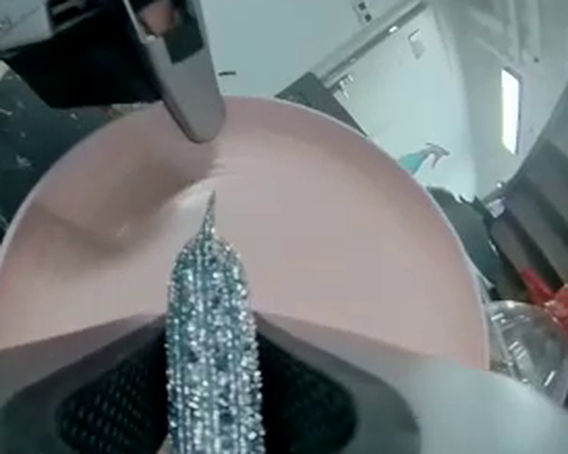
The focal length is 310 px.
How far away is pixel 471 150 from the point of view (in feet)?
12.233

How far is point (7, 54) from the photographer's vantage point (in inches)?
3.97

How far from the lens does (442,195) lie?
1351 mm

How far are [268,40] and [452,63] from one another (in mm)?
1828

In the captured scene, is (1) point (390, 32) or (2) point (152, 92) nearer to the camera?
(2) point (152, 92)

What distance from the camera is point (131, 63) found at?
0.421 feet

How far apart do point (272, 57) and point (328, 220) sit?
224.5cm

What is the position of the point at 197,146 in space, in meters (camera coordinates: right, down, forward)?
(-0.053, -0.050, 0.185)

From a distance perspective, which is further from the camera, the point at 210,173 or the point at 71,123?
the point at 71,123

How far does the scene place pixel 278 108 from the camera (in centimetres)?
19.5

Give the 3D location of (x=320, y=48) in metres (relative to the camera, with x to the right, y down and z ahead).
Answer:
(0.319, -1.322, 2.145)

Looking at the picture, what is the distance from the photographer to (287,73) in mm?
2231

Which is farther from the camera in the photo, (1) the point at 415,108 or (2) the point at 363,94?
(1) the point at 415,108

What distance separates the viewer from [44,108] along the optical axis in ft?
0.914

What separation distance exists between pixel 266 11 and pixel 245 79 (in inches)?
20.94

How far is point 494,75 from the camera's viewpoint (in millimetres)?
2822

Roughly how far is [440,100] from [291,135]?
3344 mm

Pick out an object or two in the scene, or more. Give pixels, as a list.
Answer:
- scrubber (212, 365)
